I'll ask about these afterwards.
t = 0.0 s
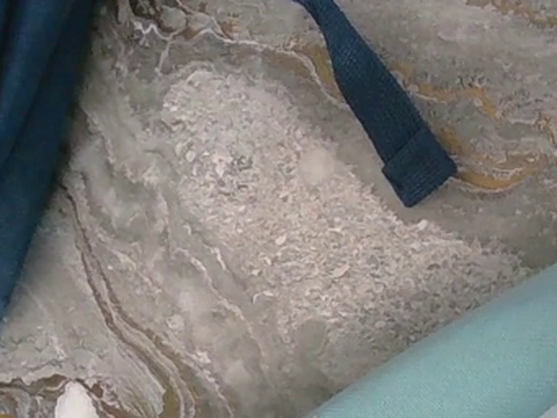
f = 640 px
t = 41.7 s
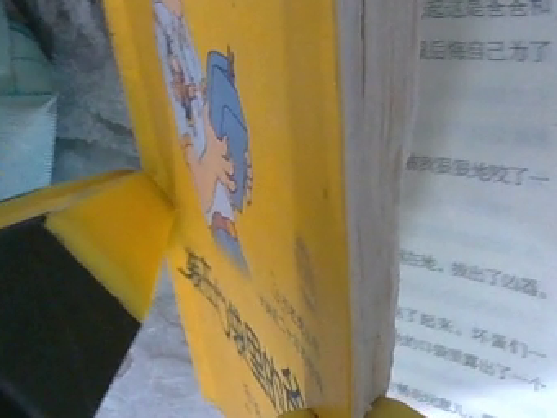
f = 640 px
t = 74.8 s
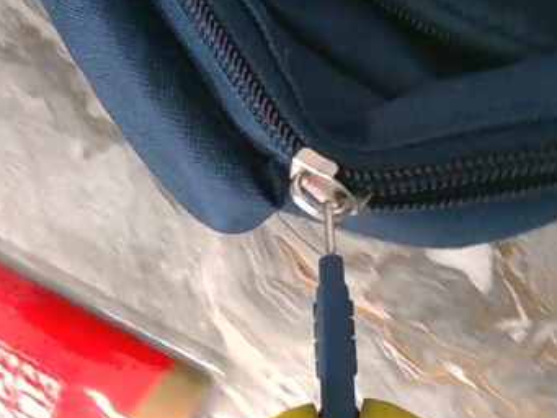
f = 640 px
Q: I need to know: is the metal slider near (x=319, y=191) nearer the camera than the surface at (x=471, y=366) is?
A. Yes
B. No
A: A. Yes
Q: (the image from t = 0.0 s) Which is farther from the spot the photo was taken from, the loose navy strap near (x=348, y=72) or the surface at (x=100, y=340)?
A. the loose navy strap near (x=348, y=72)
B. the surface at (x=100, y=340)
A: B. the surface at (x=100, y=340)
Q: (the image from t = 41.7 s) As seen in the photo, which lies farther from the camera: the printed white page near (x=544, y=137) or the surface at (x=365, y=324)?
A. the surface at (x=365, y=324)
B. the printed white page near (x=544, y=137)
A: B. the printed white page near (x=544, y=137)
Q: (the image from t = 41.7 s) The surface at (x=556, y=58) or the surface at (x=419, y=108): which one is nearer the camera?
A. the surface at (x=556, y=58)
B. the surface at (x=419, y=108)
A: A. the surface at (x=556, y=58)
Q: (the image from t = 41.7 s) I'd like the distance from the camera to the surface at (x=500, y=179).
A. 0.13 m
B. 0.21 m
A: A. 0.13 m
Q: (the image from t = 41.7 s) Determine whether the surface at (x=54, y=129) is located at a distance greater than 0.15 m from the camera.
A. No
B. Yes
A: B. Yes
